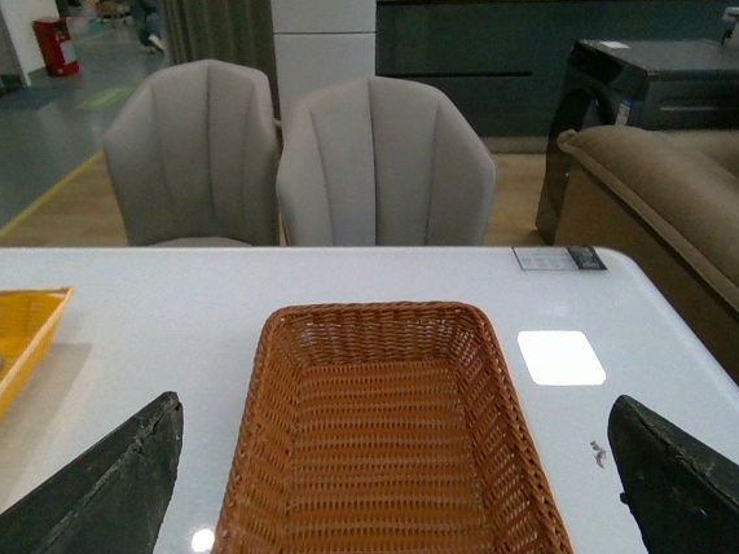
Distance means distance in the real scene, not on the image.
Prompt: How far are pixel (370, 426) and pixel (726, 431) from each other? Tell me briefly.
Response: Straight line: 375 mm.

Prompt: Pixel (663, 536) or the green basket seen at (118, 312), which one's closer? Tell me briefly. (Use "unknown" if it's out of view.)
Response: unknown

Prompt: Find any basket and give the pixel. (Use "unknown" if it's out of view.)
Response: (387, 461)

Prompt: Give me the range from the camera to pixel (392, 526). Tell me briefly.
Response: The depth is 417 mm.

